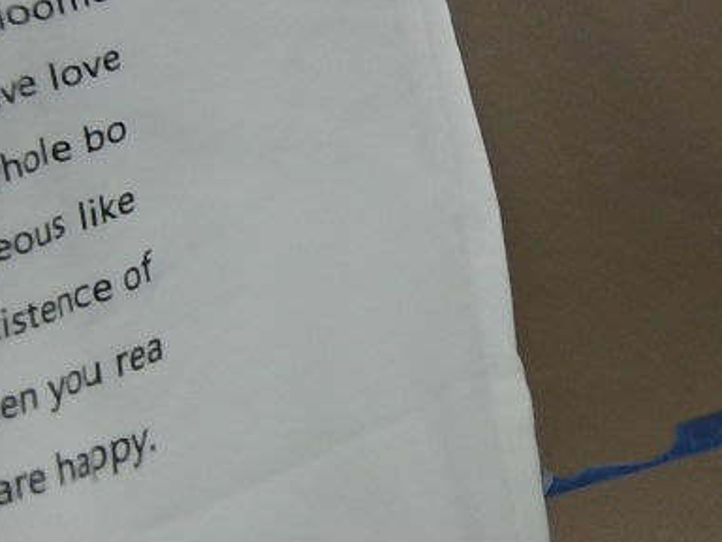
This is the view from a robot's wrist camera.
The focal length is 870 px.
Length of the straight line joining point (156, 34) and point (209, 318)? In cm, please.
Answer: Around 8.4 cm, point to point.
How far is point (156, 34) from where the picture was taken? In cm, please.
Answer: Point (156, 34) sits about 25.6 cm away.
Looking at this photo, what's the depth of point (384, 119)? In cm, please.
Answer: I'd say 24.7 cm.
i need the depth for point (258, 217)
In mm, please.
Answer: 251 mm.
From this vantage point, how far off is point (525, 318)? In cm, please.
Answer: Its depth is about 26.1 cm.
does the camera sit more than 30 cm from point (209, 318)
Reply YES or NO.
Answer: NO
